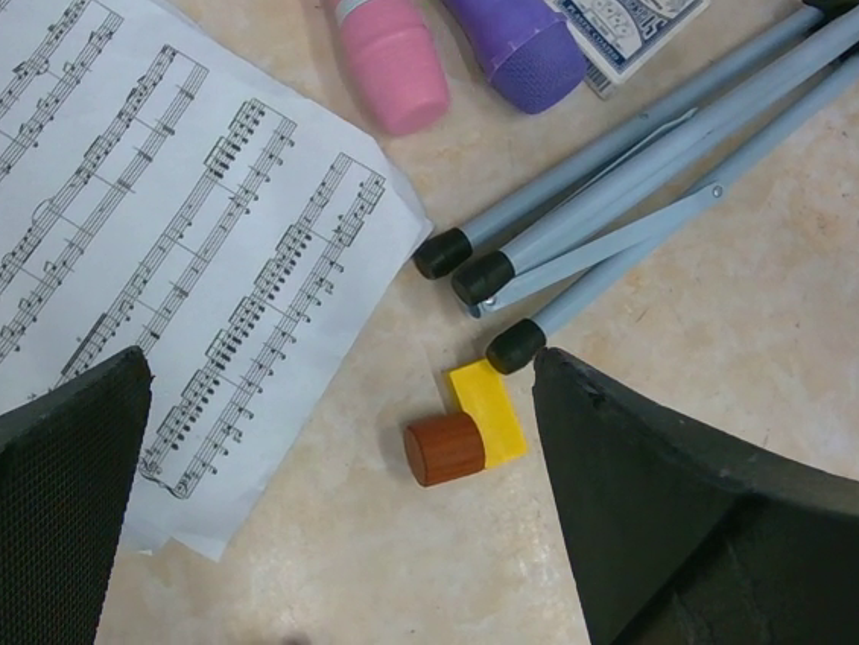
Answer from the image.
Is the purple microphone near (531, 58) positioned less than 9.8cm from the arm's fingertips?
Nope.
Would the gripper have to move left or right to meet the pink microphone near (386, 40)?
My answer: right.
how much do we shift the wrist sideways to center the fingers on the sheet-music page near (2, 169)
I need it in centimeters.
16.3cm left, approximately.
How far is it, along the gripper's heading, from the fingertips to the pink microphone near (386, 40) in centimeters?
Roughly 21.6cm.
